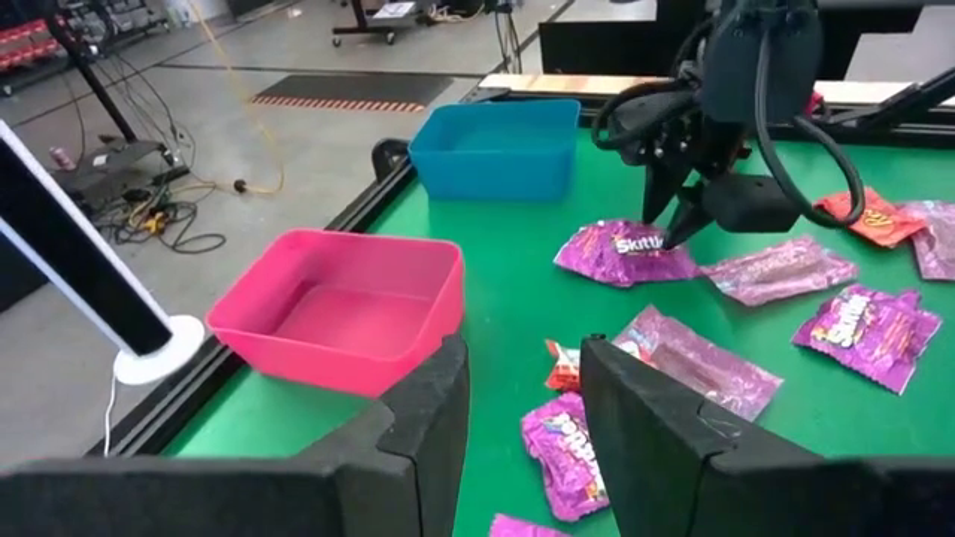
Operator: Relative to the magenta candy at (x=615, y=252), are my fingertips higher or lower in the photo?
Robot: Lower
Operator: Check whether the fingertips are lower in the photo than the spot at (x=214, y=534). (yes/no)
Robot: No
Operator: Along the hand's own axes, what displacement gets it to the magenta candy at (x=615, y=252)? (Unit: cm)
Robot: Right by 11.2 centimetres, down by 8.0 centimetres, forward by 33.1 centimetres
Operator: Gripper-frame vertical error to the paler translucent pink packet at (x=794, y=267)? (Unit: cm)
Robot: Down by 7.9 centimetres
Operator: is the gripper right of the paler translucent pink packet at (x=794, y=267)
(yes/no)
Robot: No
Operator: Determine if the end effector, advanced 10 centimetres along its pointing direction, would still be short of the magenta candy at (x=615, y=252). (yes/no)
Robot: Yes
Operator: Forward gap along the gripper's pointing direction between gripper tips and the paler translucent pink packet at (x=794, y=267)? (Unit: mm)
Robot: 288 millimetres
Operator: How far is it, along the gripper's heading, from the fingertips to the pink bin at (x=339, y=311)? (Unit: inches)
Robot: 12.6 inches
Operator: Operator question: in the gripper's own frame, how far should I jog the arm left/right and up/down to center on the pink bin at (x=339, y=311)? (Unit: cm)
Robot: Left by 14.6 centimetres, down by 13.4 centimetres
